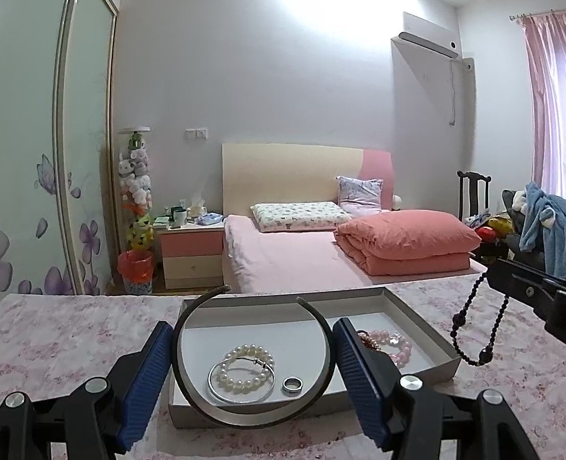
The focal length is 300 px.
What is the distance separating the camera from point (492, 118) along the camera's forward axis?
241.1 centimetres

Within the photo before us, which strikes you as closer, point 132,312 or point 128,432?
point 128,432

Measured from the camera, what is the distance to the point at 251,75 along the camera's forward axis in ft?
7.167

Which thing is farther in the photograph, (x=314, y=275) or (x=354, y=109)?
(x=354, y=109)

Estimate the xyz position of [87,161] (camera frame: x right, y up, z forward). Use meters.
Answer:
(-1.234, 0.465, 1.587)

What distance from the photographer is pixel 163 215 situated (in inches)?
88.68

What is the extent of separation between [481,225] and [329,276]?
1.720 meters

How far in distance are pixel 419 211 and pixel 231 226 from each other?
124.4 cm

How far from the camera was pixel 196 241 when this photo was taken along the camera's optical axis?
79.81 inches

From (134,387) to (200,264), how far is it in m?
2.086

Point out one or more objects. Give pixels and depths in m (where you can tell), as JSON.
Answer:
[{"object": "beads", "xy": [478, 326], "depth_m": 0.408}, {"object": "nightstand", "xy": [192, 253], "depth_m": 2.040}, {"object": "small ring", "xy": [292, 385]}, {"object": "white pearl bracelet", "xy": [248, 367]}, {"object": "silver bangle", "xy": [226, 394]}, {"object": "pink bead bracelet", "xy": [393, 346]}]

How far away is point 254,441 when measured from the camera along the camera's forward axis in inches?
8.69

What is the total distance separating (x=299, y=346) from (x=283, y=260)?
1149 mm

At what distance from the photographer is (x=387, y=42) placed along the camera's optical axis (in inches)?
93.61

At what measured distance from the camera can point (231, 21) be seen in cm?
202.7

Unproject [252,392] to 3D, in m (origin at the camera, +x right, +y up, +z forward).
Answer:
(-0.030, -0.171, 0.284)

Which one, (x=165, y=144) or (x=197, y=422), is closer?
(x=197, y=422)

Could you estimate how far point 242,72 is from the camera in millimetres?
2161
